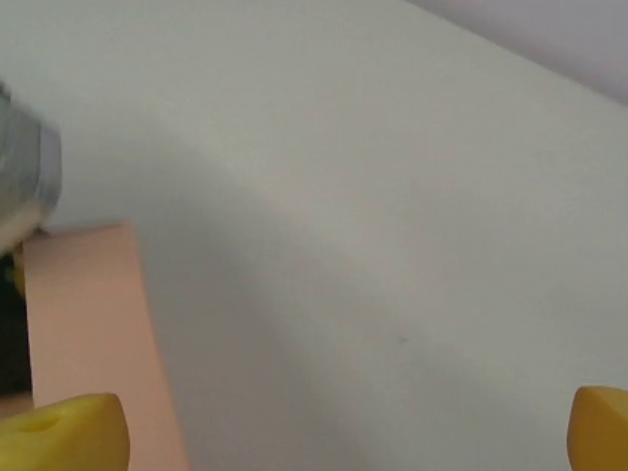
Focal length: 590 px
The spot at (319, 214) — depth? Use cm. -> about 37.5 cm
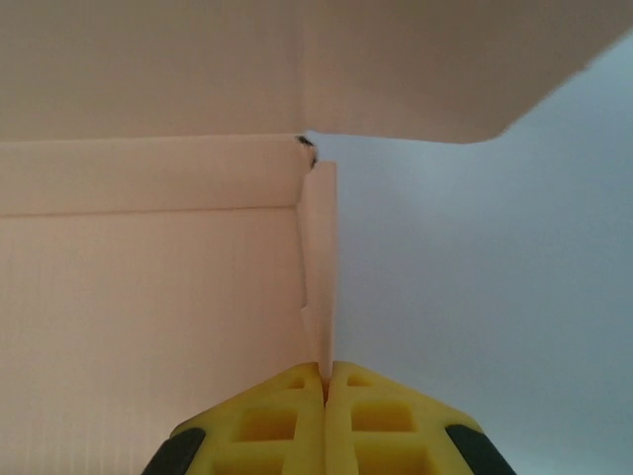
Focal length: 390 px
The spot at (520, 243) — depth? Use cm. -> about 13.6 cm
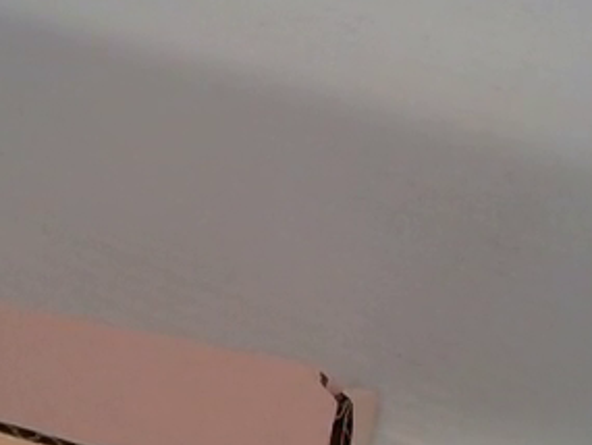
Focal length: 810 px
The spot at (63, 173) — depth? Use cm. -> about 22.9 cm
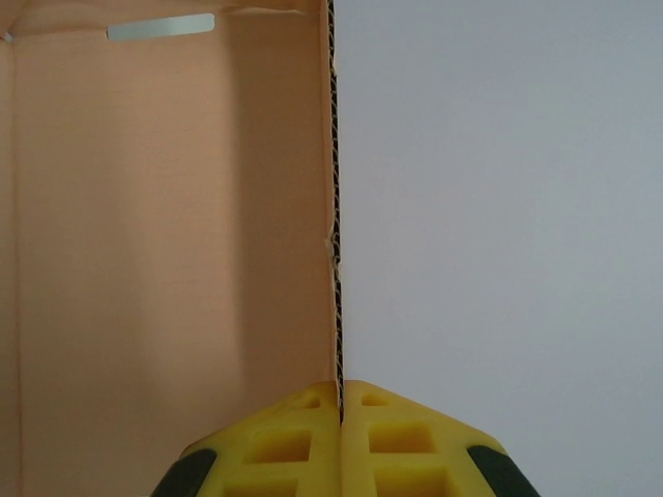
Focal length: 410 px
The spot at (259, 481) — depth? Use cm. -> about 5.9 cm
